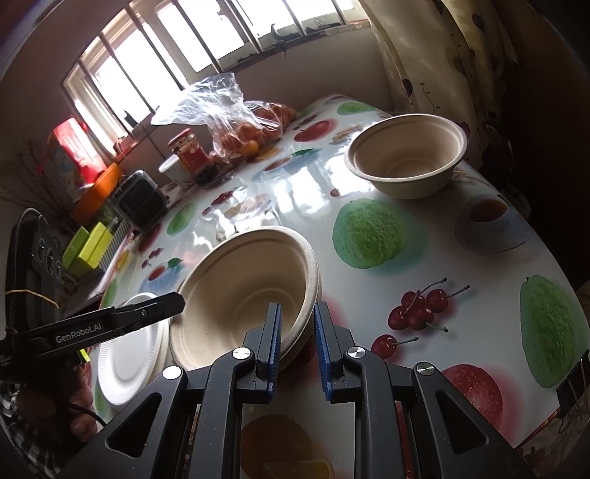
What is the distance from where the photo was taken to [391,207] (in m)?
0.214

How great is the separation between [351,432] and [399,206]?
20.3cm

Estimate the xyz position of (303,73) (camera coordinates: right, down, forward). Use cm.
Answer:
(2.7, -53.0, 52.9)

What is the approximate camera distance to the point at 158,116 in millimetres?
433

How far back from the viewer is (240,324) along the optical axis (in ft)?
0.624

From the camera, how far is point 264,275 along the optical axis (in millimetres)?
198

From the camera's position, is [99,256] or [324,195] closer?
[324,195]

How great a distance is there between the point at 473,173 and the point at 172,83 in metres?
0.836

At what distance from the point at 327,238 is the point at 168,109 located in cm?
54.1

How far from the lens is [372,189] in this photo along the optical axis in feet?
0.792

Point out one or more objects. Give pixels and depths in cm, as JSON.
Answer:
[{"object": "single bowl", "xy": [405, 154], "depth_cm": 23.1}]

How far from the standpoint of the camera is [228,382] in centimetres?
6.3

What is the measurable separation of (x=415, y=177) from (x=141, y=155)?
0.904 m

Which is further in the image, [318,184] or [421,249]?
[318,184]

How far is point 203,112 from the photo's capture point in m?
0.442

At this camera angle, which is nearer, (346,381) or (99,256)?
(346,381)

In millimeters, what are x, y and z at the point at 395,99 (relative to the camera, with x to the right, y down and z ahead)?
(323, -486, 558)

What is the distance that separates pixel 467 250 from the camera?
147mm
